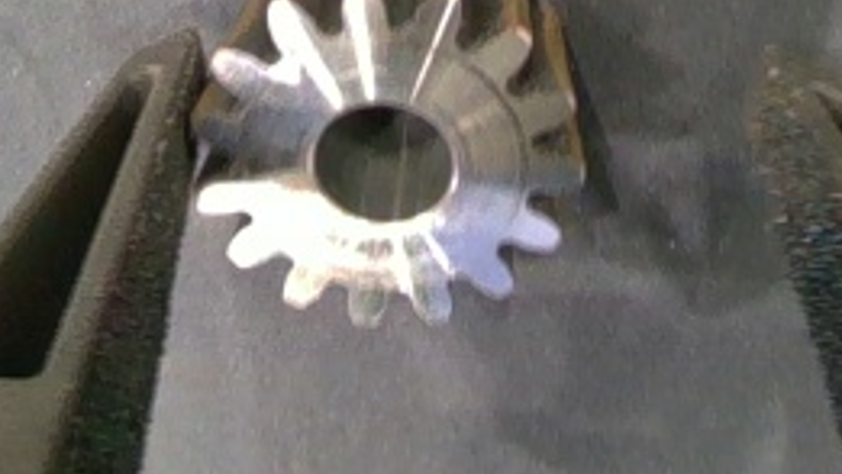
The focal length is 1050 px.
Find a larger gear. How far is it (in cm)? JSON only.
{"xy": [385, 111], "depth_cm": 11.3}
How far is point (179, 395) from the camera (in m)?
0.16
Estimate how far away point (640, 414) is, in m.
0.16
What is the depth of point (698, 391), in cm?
15.5
